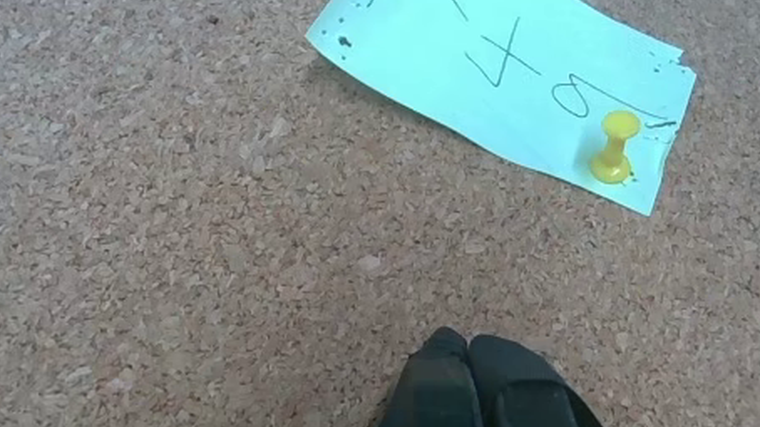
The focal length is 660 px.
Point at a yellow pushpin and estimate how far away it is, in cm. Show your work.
Pixel: (611, 168)
Endpoints: (607, 181), (623, 111)
Size in the image = sqrt((623 - 607)**2 + (181 - 111)**2) = 72 px
Actual size ~ 1.3 cm
Depth = focal length * actual size / size in the image = 660 * 1.3 / 72 = 11.9 cm
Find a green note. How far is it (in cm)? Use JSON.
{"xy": [444, 20], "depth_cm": 13.8}
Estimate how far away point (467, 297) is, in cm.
11.1
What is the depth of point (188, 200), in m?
0.115
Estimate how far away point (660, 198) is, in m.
0.126
